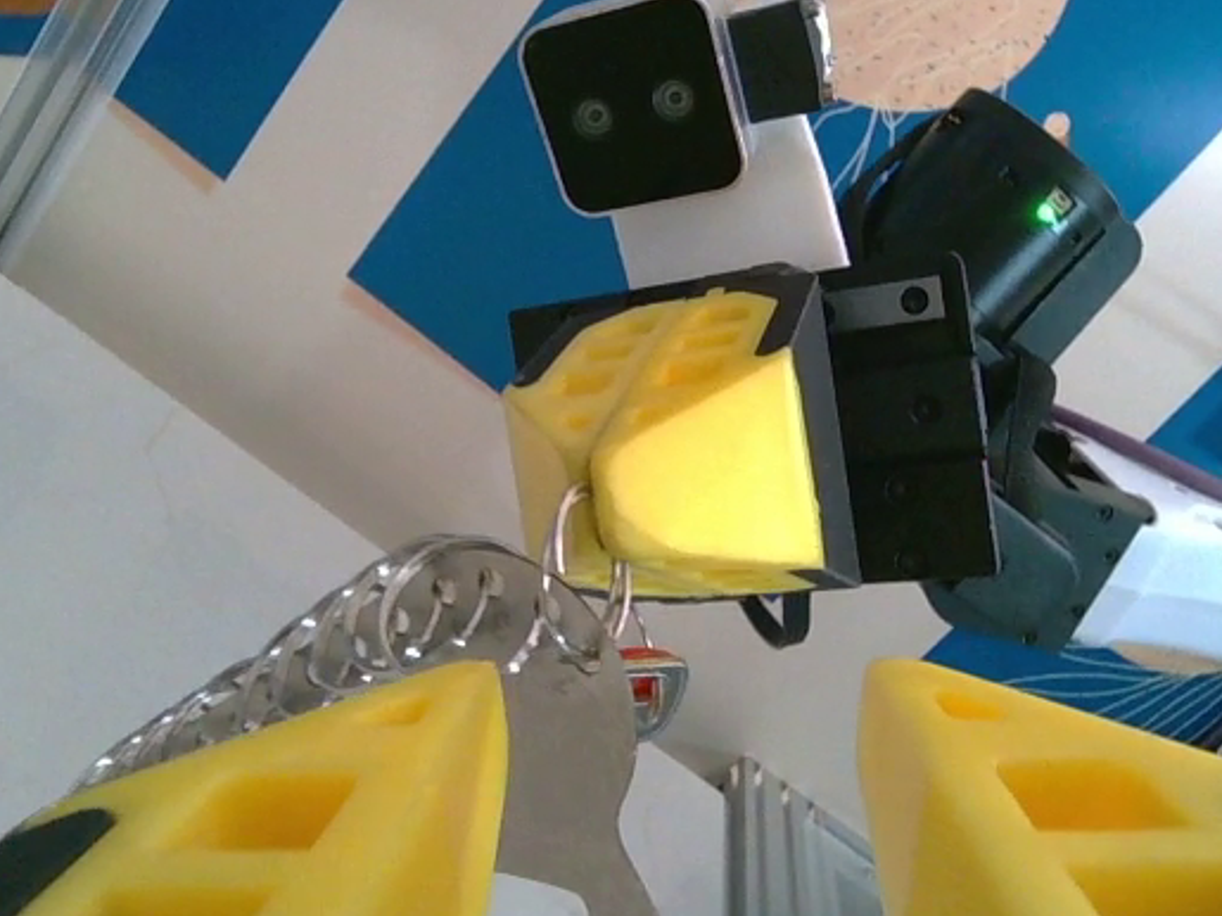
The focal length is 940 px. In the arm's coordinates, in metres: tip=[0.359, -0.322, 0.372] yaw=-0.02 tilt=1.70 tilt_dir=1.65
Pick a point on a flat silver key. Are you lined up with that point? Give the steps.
Flat silver key: pixel (527, 741)
Going straight down, the gripper lands: below the picture
Offset right in the picture ≈ -0.003 m
Offset up in the picture ≈ 0.020 m
Picture right, in the arm's axes = (cos(yaw), sin(yaw)) = (cos(-0.02), sin(-0.02)) = (1.000, -0.020)
Picture up, in the arm's axes = (-sin(yaw), cos(yaw)) = (0.020, 1.000)
Move = offset right × picture right + offset up × picture up = -0.003 × (1.000, -0.020) + 0.020 × (0.020, 1.000) = (-0.003, 0.020) m
New position = tip + move = (0.359, -0.322) + (-0.003, 0.020) = (0.356, -0.302) m
Distance to move = √((-0.003)² + 0.020²) = 0.02022 m
Lined up (within 0.02 m)? 0.02022 ≥ 0.02, so no
